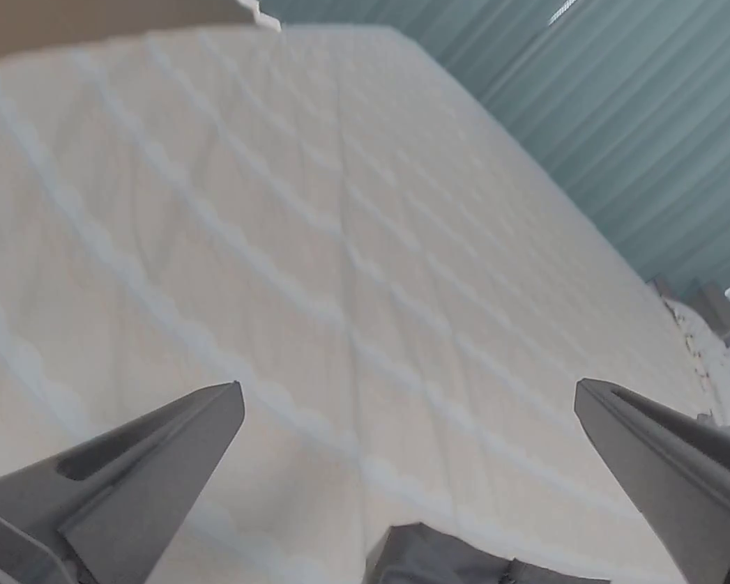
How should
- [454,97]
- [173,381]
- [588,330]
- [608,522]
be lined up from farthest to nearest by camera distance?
[454,97] > [588,330] > [608,522] > [173,381]

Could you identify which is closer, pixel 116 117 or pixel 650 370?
pixel 116 117

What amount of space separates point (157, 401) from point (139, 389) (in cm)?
1.1

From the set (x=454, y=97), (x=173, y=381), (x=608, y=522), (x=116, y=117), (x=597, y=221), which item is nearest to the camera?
(x=173, y=381)

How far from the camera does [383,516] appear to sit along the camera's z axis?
0.214 meters

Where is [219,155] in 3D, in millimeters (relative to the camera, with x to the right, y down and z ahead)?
(-119, -105, 269)

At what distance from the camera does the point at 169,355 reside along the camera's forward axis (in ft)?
0.614

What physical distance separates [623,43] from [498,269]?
1.317 metres

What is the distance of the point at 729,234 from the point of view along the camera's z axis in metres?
1.225

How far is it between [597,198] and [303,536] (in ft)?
5.600

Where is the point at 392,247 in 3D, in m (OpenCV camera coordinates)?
(0.027, -0.043, 0.354)

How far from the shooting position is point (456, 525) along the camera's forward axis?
237mm

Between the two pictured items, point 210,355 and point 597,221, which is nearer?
point 210,355

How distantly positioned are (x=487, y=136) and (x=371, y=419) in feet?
2.820

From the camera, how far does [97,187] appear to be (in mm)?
194

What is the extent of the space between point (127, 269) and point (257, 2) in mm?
1865

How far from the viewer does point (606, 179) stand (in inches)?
52.22

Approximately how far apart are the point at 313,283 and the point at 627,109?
1.563m

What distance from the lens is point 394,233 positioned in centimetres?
36.9

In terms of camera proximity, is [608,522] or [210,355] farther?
[608,522]

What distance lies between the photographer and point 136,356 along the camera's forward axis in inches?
6.93

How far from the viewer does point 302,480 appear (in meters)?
0.198

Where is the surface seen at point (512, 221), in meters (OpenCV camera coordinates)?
(0.262, -0.119, 0.605)
